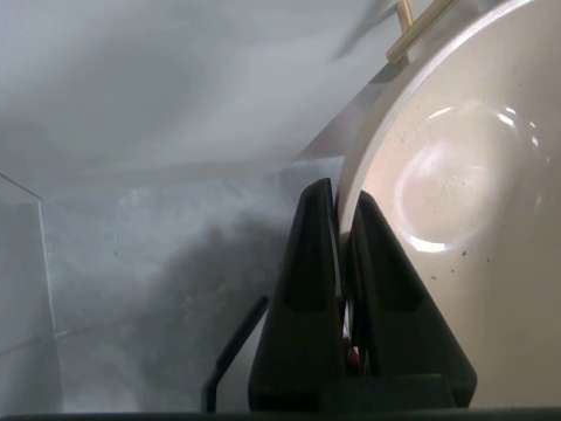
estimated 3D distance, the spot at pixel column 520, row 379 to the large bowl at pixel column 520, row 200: 8.8cm
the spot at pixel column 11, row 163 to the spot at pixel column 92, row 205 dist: 32.3cm
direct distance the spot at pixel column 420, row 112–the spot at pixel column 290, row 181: 67.3cm
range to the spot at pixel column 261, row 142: 48.6cm
